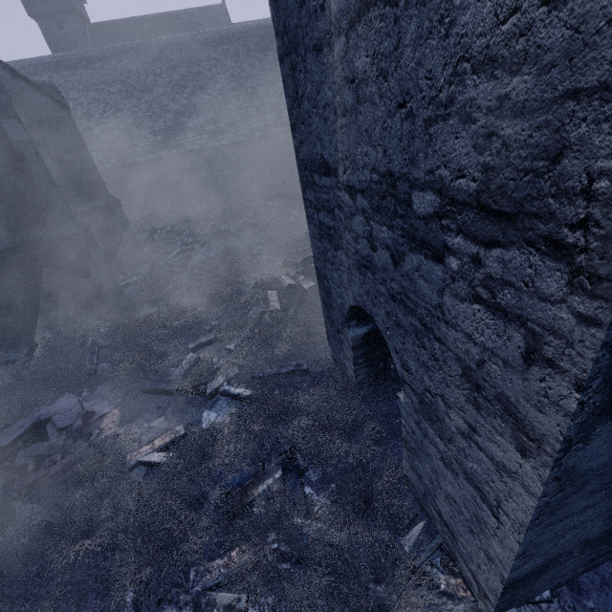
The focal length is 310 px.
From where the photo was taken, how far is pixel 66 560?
2.96 meters

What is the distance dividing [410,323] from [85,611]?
4063 mm

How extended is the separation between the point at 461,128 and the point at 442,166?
0.18 metres

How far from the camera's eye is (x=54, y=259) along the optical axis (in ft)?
22.1

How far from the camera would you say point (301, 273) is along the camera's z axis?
696cm

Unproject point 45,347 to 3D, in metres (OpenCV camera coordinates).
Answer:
(-5.62, 0.90, 6.60)

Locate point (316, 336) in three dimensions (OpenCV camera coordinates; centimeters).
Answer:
(18, 54, 549)

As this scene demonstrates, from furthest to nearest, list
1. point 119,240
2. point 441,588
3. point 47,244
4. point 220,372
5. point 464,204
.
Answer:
point 119,240
point 47,244
point 220,372
point 441,588
point 464,204

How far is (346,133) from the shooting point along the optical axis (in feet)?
7.15

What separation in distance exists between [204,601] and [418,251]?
346 cm

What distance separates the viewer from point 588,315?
37.9 inches

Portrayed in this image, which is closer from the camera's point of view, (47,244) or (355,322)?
(355,322)

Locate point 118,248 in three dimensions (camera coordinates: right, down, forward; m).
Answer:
(-6.12, -1.88, 9.96)

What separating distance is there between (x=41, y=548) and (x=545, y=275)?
5111mm

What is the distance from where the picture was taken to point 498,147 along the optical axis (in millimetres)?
1087

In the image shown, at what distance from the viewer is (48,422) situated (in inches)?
188

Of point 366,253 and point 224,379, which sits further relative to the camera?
point 224,379

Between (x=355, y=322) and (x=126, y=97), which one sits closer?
(x=355, y=322)

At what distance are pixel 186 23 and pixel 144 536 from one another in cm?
3915

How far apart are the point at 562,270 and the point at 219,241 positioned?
37.4 feet

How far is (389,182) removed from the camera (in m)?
1.83

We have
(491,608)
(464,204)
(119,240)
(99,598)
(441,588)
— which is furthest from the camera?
(119,240)

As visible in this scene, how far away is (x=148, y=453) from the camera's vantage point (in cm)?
415
